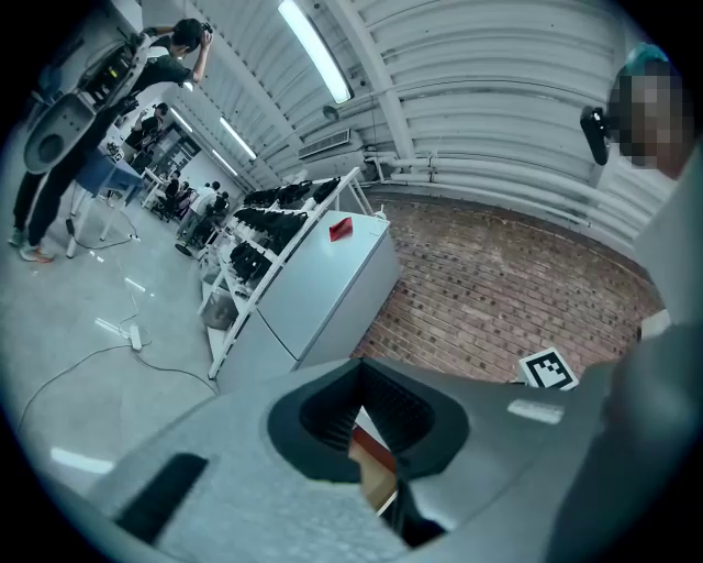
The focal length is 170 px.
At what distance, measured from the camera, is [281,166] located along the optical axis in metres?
3.34

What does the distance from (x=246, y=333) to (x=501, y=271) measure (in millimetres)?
1833

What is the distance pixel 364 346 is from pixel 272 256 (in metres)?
0.95

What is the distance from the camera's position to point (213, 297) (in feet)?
3.95

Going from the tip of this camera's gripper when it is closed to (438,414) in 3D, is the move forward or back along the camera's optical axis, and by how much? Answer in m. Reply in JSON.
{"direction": "back", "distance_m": 0.058}

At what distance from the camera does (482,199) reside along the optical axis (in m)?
1.31

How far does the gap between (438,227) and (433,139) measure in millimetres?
1016

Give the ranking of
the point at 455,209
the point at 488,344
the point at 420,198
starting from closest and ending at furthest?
the point at 488,344 → the point at 455,209 → the point at 420,198

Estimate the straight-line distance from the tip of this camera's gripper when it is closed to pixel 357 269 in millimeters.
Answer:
707

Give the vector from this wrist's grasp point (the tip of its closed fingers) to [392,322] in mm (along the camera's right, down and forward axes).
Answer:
(258, 298, 1100)

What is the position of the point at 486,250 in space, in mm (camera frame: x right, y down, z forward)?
(1038, -212, 1132)

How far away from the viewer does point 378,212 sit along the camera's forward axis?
1034 mm

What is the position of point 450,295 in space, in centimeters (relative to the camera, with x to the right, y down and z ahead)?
(68.2, 13.8, 111.2)

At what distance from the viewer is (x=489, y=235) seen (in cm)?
116.8

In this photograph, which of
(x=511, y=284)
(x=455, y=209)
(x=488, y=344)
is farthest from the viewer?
(x=455, y=209)

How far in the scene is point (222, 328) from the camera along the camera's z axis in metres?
1.20

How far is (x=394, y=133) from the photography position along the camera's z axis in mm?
1388

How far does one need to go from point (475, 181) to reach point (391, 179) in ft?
2.98

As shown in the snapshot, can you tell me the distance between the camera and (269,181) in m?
4.19

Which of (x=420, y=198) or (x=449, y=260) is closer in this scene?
(x=449, y=260)

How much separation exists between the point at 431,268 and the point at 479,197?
3.085 feet

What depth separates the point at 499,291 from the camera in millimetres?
956

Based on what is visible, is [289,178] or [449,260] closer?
[449,260]

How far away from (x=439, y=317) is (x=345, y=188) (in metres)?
1.27

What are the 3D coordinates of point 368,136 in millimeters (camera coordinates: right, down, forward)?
(142, -1814, 1770)

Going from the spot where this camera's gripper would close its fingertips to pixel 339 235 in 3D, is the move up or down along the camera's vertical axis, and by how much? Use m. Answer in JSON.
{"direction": "up", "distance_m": 0.292}
